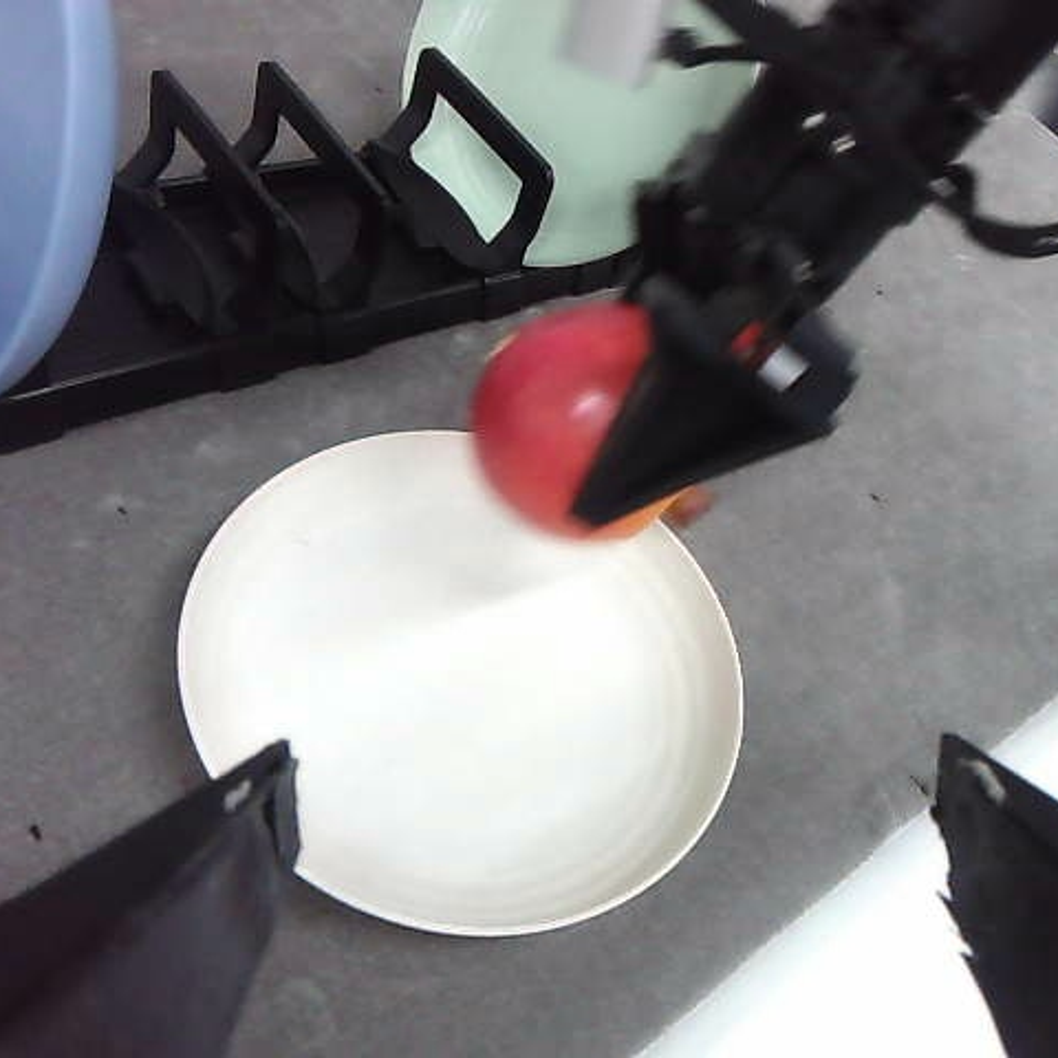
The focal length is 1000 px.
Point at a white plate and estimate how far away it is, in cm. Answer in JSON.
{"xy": [505, 699], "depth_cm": 37.9}
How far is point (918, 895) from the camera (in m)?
0.388
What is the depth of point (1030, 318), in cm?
68.9
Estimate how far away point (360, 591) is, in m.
0.385
